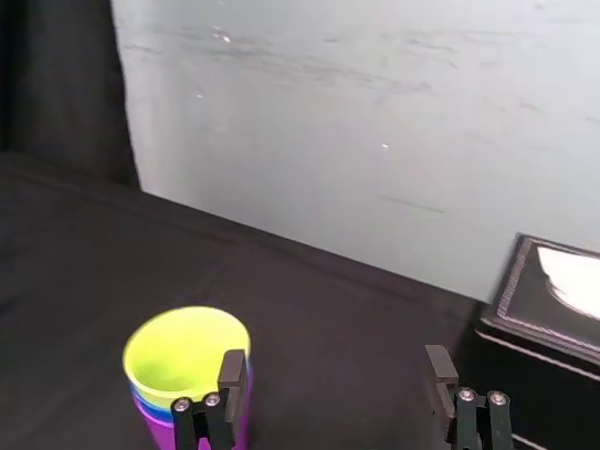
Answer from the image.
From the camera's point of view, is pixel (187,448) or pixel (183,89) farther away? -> pixel (183,89)
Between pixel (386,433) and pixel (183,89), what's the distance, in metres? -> 0.772 m
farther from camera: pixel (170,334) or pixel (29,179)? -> pixel (29,179)
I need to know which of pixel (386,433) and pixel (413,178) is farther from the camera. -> pixel (413,178)
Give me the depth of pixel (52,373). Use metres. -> 0.347 m
